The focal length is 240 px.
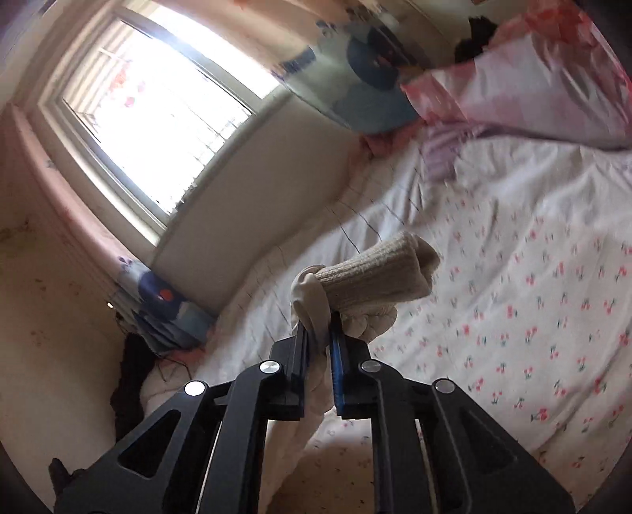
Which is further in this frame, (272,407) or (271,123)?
(271,123)

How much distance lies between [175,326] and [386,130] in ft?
3.651

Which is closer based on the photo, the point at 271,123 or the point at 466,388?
the point at 466,388

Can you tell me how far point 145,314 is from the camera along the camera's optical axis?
2.870 ft

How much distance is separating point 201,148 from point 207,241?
45.8 cm

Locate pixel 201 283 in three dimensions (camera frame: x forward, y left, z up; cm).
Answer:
(93.9, 47.7, -11.2)

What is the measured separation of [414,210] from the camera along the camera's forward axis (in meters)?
0.383

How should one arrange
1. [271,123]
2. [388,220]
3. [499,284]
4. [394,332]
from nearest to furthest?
[499,284], [394,332], [388,220], [271,123]

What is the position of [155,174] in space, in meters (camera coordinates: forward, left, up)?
(0.978, 0.804, 0.416)

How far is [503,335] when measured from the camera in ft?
0.568

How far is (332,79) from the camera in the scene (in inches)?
24.17

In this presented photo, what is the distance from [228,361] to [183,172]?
887mm

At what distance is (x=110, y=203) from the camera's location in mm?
829

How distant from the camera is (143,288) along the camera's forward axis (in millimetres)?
799

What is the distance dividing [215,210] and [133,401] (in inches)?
37.56

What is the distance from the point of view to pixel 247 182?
82.8 cm

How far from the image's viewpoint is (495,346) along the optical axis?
175mm
